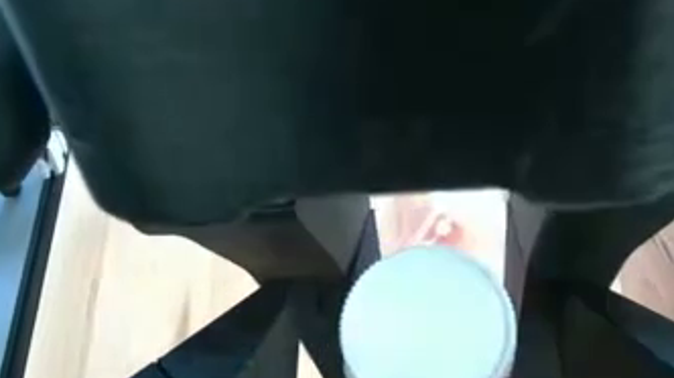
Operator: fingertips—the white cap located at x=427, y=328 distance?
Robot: approximately 0.7 inches
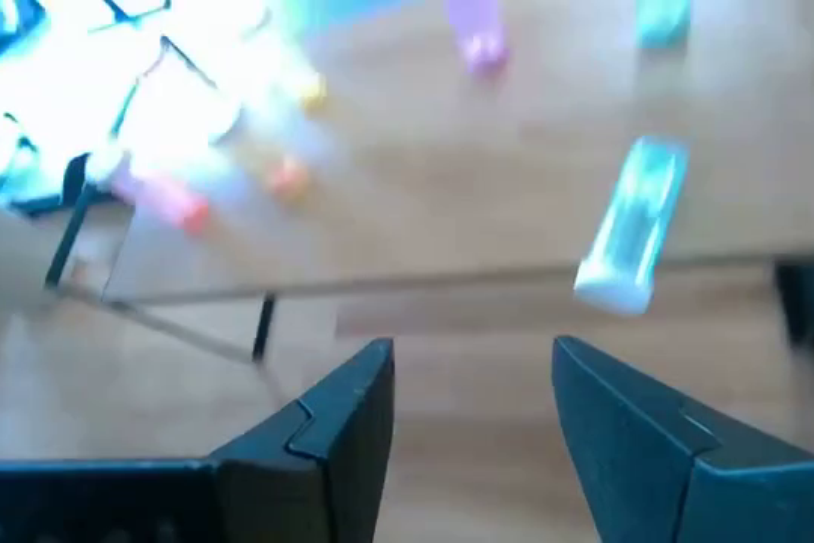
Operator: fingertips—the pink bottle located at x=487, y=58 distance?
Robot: approximately 8.0 inches
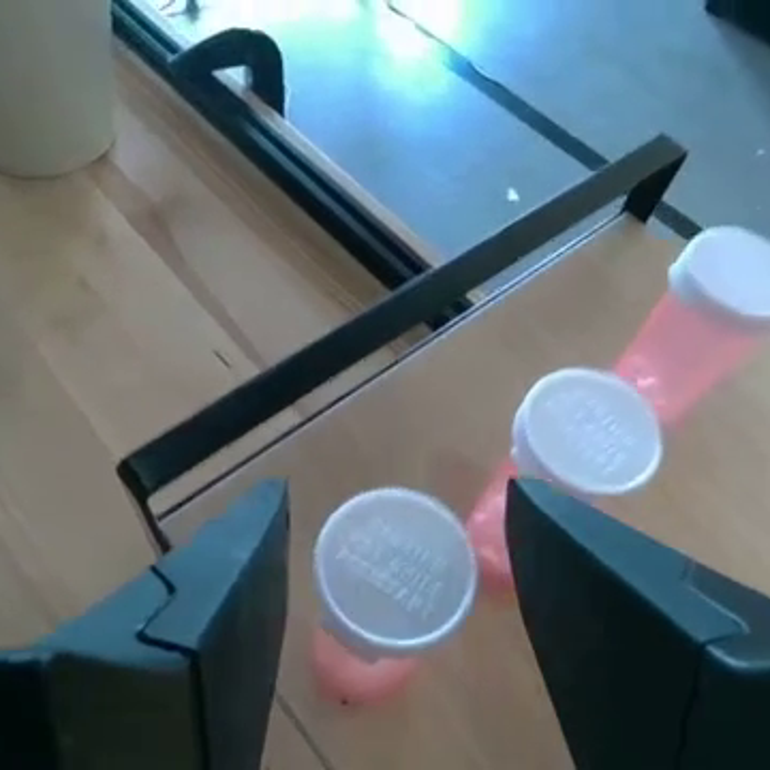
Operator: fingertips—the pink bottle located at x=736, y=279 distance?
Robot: approximately 3.9 inches
